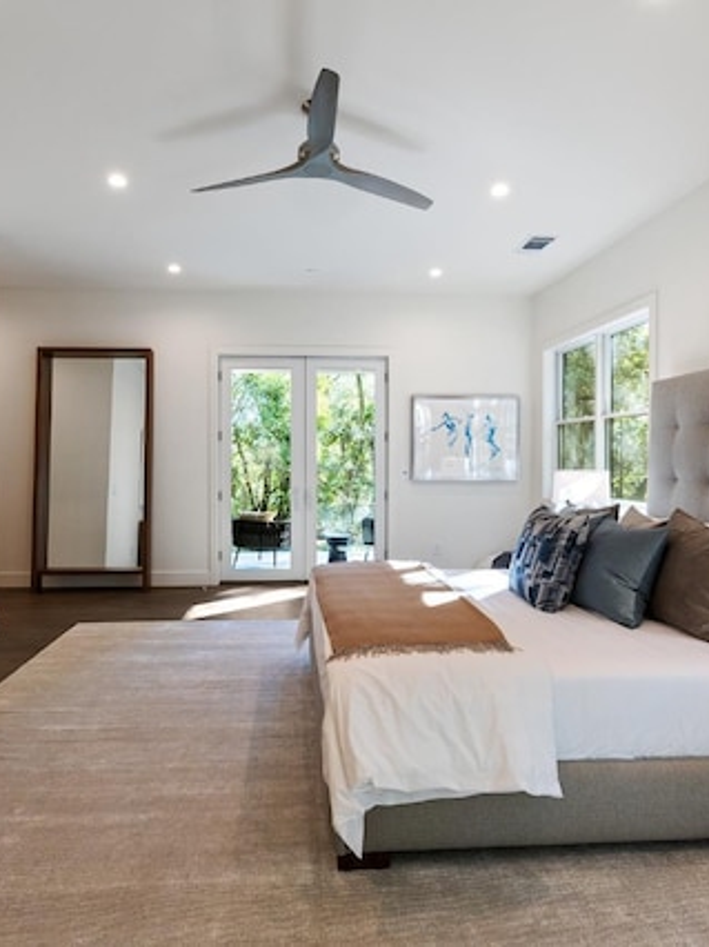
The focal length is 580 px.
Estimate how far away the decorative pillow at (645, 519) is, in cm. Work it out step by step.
Edge pixels: (624, 509), (665, 525)
Physical size ≈ 20.8 cm
Size in pixels = sqrt((665 - 624)^2 + (525 - 509)^2) = 44 px
Depth = focal length * physical size / size in pixels = 580 * 20.8 / 44 = 274.2 cm
